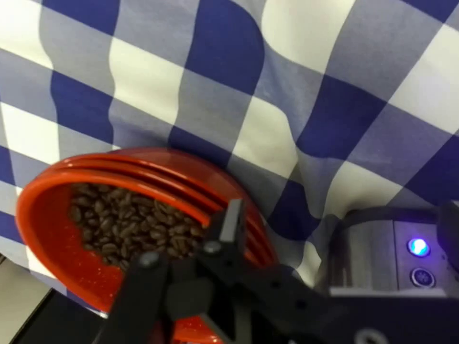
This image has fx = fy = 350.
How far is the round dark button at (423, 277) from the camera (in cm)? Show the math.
Real size ≈ 1.1 cm
Opposite edges: (411, 276), (435, 278)
Size in the image = sqrt((435 - 411)^2 + (278 - 276)^2) = 24 px
Depth = focal length * real size / size in the image = 350 * 1.1 / 24 = 16.0 cm
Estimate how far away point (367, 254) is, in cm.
19.4
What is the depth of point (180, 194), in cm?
17.2
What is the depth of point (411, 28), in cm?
15.9
